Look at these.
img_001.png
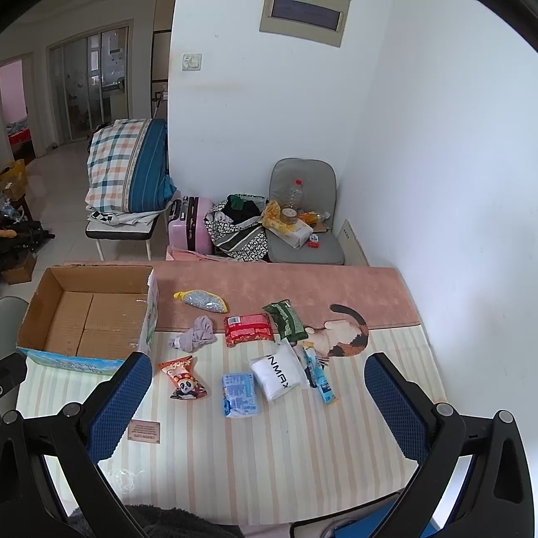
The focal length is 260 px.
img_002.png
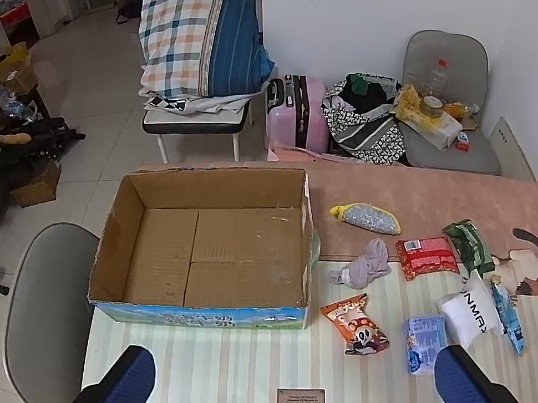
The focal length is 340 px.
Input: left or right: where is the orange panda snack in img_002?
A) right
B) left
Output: A
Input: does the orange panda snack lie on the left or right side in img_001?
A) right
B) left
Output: B
